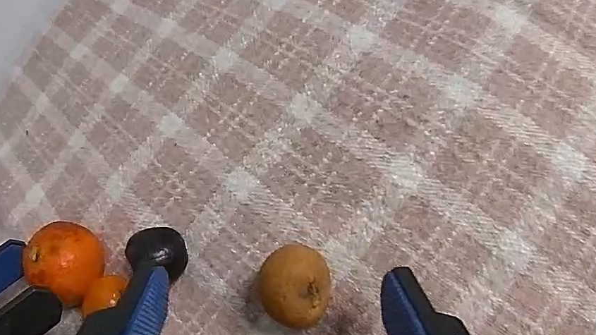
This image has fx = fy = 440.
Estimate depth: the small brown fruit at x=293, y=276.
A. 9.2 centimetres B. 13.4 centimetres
B
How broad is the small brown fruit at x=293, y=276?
2.4 centimetres
